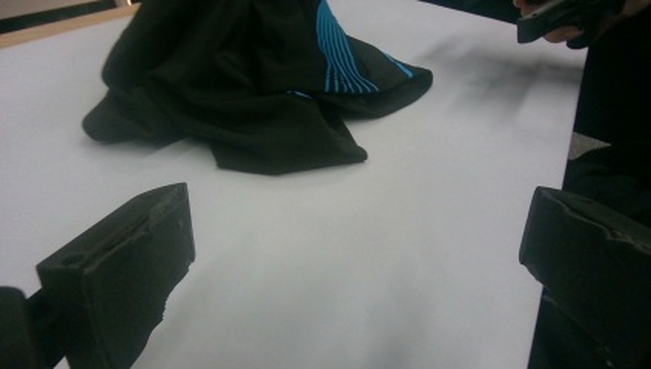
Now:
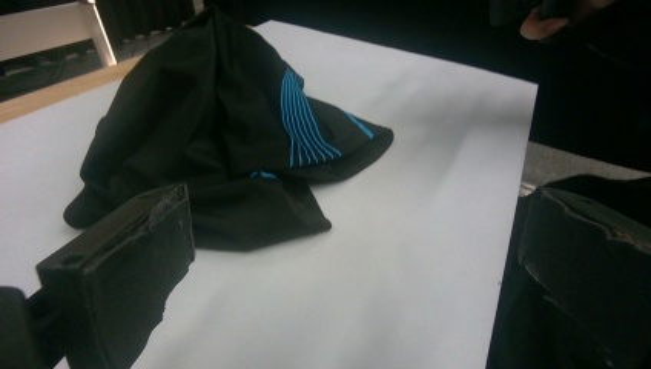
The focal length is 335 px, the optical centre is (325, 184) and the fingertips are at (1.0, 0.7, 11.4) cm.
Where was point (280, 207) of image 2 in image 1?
[314, 130]
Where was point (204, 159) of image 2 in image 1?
[234, 72]
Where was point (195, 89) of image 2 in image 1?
out of view
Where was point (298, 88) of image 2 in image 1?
[334, 18]
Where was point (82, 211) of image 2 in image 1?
[102, 120]
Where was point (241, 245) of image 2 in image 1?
[272, 167]
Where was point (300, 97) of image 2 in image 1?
[335, 26]
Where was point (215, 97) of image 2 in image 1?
[250, 6]
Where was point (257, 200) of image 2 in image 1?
[290, 118]
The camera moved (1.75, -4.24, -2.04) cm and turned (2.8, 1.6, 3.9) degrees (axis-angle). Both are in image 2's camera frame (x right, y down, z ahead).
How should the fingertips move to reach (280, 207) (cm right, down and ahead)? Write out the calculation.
In image 1: (314, 130)
Lens distortion: small
Without the rotation = (314, 130) rotated by (-2.8, -1.6, -3.9) degrees = (302, 148)
Parallax in y = 148 - 207 = -59 px
Pixels from centre = 148 - 184 = -36 px
Depth = (focal length * move down - pixels from centre * move ahead) / parallax = (335 * (-4.24) - (-36) * (-2.04)) / (-59) = (-1420.4 - 73.44) / (-59) = -1493.84 / (-59) = 25.3 cm
Right of the camera = (x - centre x) * depth / focal length = (280 - 325) * 25.3 / 335 = -3.4 cm
Down from the camera = (y - centre y) * depth / focal length = (207 - 184) * 25.3 / 335 = 1.7 cm
Offset = (right, down, depth) - fingertips = (-3.4, 1.7, 25.3) - (1.0, 0.7, 11.4) = (-4.4, 1.0, 13.9) cm
Between the fingers? no
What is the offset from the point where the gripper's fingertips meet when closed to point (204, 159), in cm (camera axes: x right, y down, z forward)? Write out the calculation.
In image 1: (234, 72)
Lens distortion: small
Without the rotation = (234, 72) rotated by (-2.8, -1.6, -3.9) degrees = (218, 96)
Parallax in y = 96 - 159 = -63 px
Pixels from centre = 96 - 184 = -88 px
Depth = (focal length * move down - pixels from centre * move ahead) / parallax = (335 * (-4.24) - (-88) * (-2.04)) / (-63) = (-1420.4 - 179.52) / (-63) = -1599.92 / (-63) = 25.4 cm
Right of the camera = (x - centre x) * depth / focal length = (204 - 325) * 25.4 / 335 = -9.2 cm
Down from the camera = (y - centre y) * depth / focal length = (159 - 184) * 25.4 / 335 = -1.9 cm
Offset = (right, down, depth) - fingertips = (-9.2, -1.9, 25.4) - (1.0, 0.7, 11.4) = (-10.2, -2.6, 14.0) cm
Between the fingers? no
